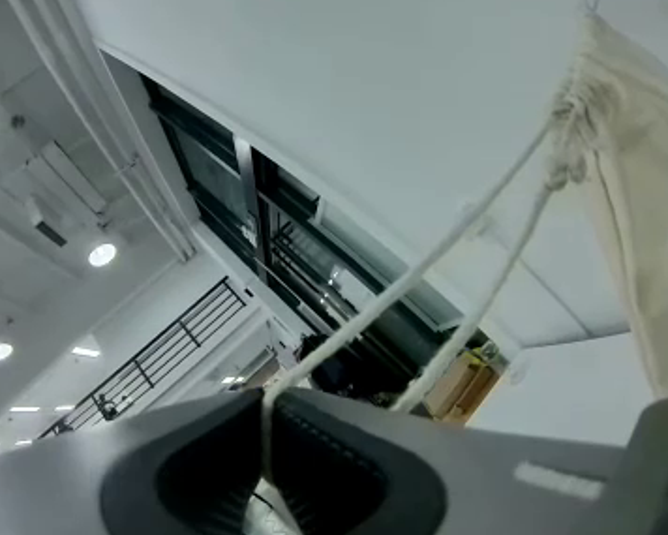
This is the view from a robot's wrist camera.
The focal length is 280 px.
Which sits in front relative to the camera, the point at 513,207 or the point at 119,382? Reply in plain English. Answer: The point at 513,207 is nearer.
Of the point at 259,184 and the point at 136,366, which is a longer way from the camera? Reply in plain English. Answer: That would be the point at 136,366.
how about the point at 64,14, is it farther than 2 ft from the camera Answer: Yes.
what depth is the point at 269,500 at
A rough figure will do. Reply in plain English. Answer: 13 ft from the camera.
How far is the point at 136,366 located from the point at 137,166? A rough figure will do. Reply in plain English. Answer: It comes to 15 ft.
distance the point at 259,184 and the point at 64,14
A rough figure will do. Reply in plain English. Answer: approx 10 ft
